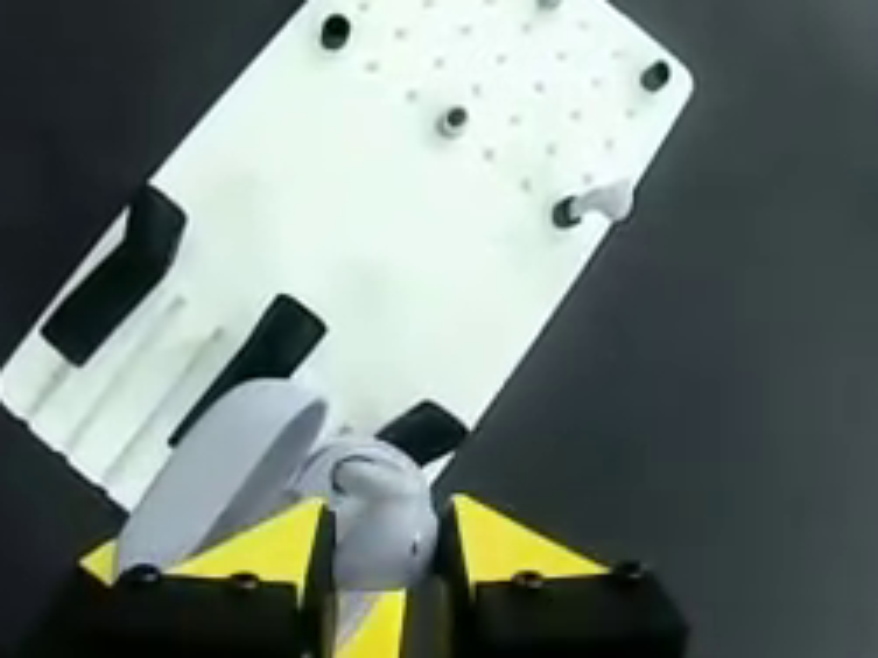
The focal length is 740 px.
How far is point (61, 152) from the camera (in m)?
0.277
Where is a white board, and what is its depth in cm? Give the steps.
Position in the image: (327, 187)
Edge pixels: (203, 117), (510, 377)
Size in pixels = sqrt((510 - 203)^2 + (377 - 117)^2) = 402 px
Physical size ≈ 16.0 cm
Distance = focal length * physical size / size in pixels = 740 * 16.0 / 402 = 29.5 cm
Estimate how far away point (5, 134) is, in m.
0.274
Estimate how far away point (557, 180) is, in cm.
30.7
